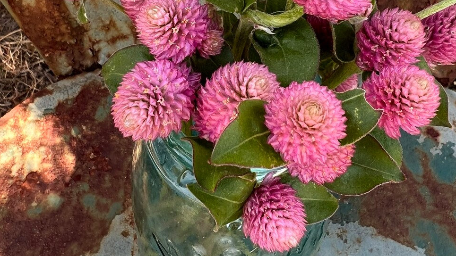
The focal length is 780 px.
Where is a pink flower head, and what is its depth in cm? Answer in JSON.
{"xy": [309, 132], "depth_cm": 30.9}
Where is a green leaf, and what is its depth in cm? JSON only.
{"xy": [246, 139], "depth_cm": 32.6}
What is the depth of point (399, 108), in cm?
34.1
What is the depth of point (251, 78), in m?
0.329
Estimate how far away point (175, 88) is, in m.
0.333
